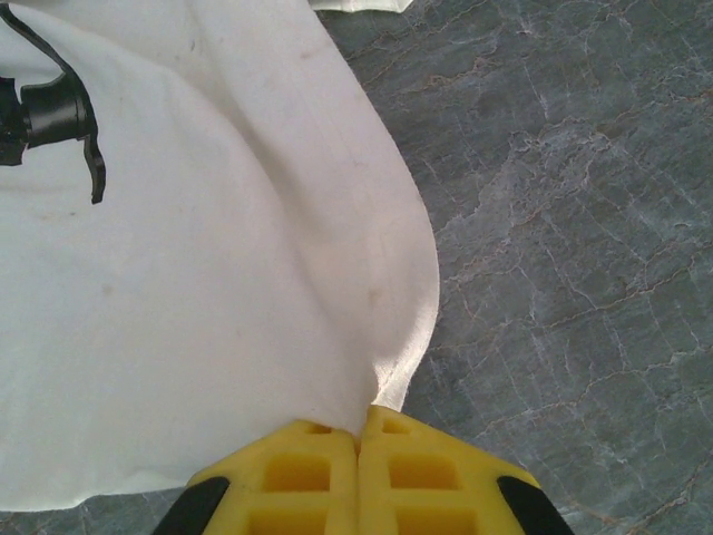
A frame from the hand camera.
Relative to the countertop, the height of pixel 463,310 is 0 millimeters.
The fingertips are 112 millimeters off the countertop.
